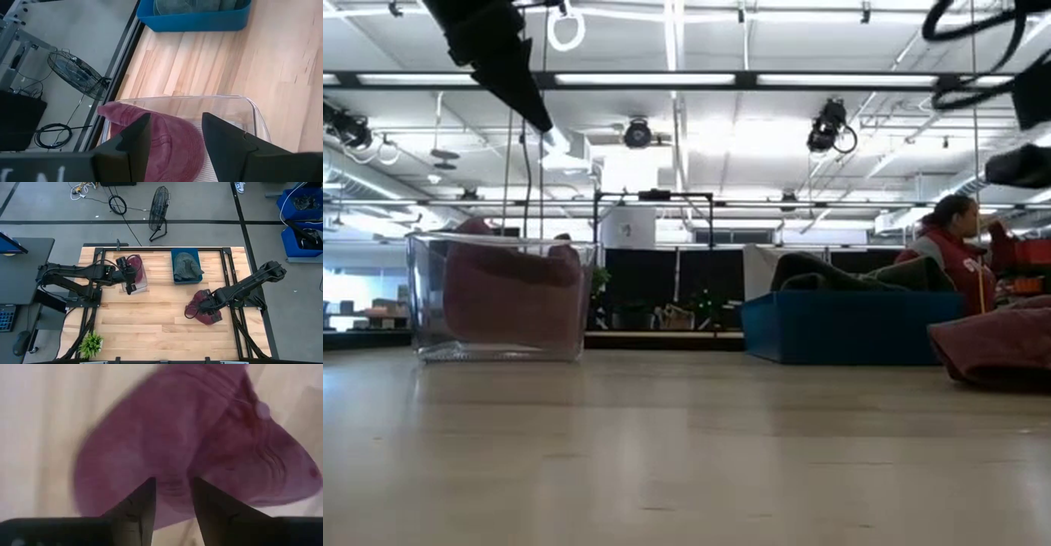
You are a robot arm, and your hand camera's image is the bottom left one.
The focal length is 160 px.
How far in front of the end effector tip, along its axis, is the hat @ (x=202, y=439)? 2.1 inches
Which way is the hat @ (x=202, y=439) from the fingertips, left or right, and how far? Right 1.1 inches
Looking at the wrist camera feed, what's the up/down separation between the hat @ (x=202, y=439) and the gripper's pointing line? Up 0.6 inches
